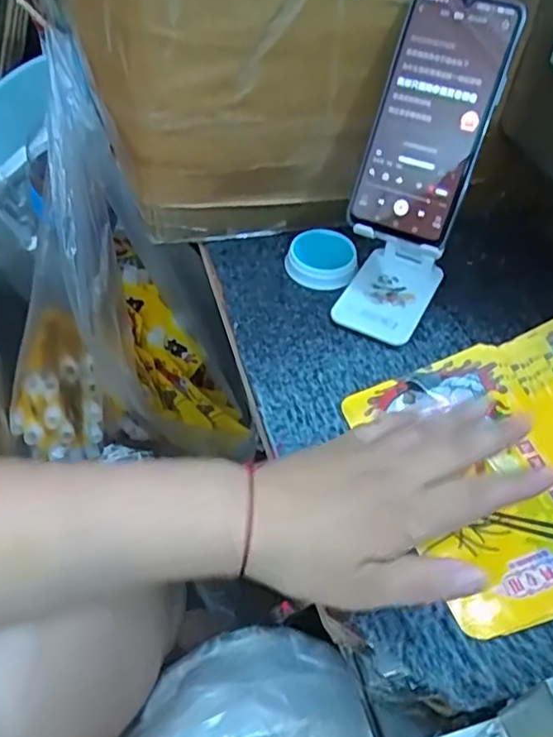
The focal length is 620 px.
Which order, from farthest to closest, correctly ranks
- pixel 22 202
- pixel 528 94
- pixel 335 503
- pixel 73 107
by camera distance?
1. pixel 22 202
2. pixel 73 107
3. pixel 528 94
4. pixel 335 503

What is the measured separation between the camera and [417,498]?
12.97 inches

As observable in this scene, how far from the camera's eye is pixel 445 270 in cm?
53.1

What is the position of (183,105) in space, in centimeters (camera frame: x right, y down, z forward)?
(-6.8, -19.4, 45.5)

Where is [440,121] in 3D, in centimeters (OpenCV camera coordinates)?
(11.1, -16.7, 41.8)

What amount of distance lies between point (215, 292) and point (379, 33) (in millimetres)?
227

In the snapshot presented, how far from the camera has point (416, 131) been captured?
42.5 centimetres

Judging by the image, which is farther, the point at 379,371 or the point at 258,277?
the point at 258,277

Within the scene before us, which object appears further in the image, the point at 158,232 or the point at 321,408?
the point at 158,232

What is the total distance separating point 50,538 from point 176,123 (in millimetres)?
313

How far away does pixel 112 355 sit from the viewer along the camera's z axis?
76.7 cm

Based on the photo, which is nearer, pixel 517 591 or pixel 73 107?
pixel 517 591

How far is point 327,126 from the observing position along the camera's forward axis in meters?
0.47

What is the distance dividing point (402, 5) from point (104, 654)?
1.601ft

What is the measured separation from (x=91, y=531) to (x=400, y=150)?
0.32m

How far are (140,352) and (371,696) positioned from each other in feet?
1.85

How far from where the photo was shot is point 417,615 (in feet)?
1.14

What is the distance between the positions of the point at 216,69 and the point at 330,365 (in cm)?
22.9

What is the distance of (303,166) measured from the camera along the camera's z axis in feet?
1.64

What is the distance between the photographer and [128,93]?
474mm

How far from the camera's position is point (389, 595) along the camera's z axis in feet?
1.04

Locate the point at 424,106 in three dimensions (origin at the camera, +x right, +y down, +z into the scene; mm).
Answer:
(100, -177, 418)

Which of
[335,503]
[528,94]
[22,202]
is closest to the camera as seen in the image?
[335,503]
